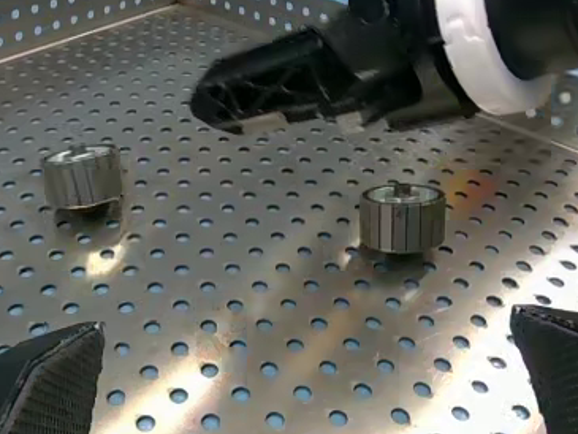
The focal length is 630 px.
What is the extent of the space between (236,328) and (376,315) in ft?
0.18

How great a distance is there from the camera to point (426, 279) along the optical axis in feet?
0.89

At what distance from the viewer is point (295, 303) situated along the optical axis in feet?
0.82

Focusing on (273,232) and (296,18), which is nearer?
(273,232)

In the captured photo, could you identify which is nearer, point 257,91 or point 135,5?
point 257,91

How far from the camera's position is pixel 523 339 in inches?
4.16

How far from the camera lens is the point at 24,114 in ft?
1.13

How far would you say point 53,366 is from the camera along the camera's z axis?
8.2 cm

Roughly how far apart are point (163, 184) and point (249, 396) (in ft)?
0.42

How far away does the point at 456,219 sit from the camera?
30.8 centimetres

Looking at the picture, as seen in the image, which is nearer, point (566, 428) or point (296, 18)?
point (566, 428)

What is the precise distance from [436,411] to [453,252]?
0.298 feet

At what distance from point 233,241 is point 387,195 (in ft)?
0.23

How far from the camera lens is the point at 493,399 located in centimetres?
22.3

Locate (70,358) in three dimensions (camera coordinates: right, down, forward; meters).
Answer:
(-0.031, 0.021, 0.088)

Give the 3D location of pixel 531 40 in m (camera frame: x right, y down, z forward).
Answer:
(0.069, -0.051, 0.187)

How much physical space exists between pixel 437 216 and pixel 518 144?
12.9cm

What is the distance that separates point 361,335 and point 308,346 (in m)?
0.02

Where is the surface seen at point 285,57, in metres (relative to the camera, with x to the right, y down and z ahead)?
(-0.001, -0.056, 0.226)

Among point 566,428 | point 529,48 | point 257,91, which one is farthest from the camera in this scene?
point 257,91

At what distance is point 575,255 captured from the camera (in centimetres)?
29.4

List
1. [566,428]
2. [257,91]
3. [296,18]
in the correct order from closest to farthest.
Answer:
[566,428] < [257,91] < [296,18]

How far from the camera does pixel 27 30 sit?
1.351 ft
